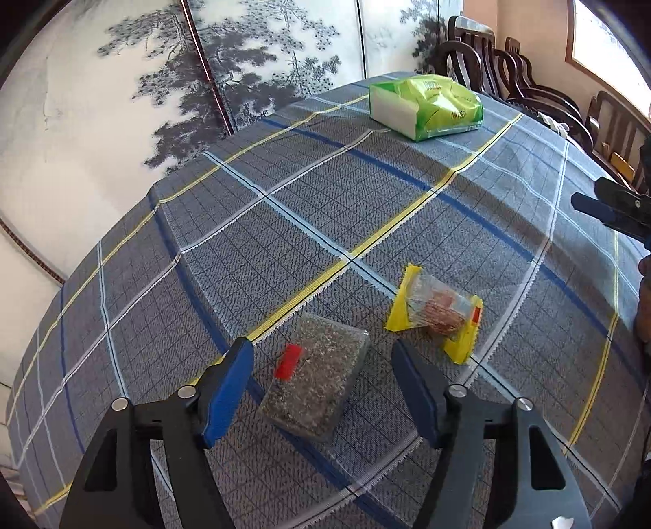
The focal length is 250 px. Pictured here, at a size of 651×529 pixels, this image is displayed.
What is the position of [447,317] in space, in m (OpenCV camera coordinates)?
(0.066, 0.022, 0.122)

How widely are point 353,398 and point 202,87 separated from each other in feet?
1.716

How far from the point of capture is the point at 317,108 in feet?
1.065

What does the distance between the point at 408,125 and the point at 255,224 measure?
0.201 metres

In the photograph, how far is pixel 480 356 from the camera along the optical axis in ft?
0.414

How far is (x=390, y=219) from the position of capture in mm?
188

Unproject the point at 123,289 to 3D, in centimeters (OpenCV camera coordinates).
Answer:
(-20.3, 1.3, 19.4)

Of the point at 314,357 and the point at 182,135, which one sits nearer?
the point at 314,357

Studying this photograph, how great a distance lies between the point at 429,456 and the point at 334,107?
0.424 m

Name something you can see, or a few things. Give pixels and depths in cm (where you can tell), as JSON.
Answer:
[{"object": "clear-wrapped seed bar", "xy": [315, 386]}, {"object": "table", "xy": [508, 191], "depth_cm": 19.1}, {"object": "yellow-ended snack packet", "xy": [437, 313], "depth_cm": 12.6}]

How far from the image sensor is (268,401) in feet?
0.357

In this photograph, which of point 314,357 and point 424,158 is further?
point 424,158

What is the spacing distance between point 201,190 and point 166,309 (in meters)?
0.148

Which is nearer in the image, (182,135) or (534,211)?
(534,211)

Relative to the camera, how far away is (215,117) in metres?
0.389

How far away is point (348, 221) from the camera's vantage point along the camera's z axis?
0.634ft

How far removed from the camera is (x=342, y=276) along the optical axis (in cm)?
16.8

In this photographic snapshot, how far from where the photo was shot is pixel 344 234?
0.187 metres
